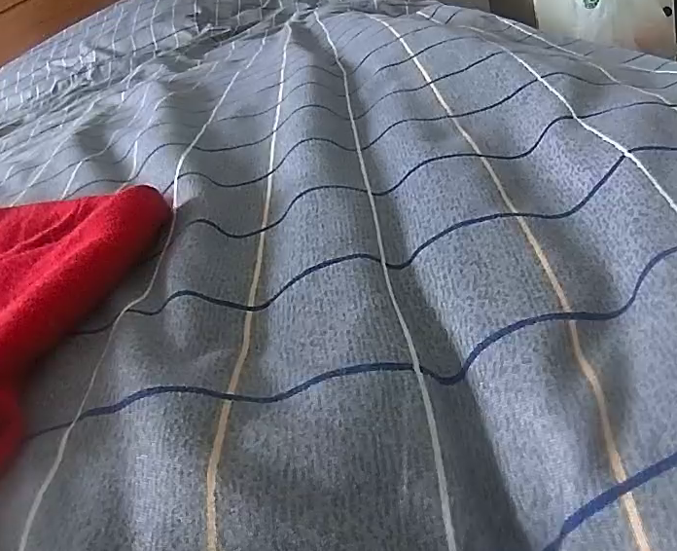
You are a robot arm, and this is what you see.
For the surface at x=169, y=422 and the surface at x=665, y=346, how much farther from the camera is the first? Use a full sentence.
The difference in camera distance, the surface at x=169, y=422 minus the surface at x=665, y=346, is 2.2 cm.
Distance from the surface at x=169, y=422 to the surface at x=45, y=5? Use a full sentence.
Measured in 3D, the distance from the surface at x=45, y=5 to the surface at x=169, y=422 is 191.0 cm.
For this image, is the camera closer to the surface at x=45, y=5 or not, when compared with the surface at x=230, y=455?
no
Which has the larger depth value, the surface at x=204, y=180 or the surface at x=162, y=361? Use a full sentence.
Of the two, the surface at x=204, y=180 and the surface at x=162, y=361, the farther is the surface at x=204, y=180.
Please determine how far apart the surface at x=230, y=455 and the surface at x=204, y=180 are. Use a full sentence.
Going straight from the surface at x=230, y=455 to the surface at x=204, y=180 covers 18.5 cm.
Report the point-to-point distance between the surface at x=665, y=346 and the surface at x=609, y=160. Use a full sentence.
distance from the surface at x=665, y=346 to the surface at x=609, y=160 is roughly 9.7 cm
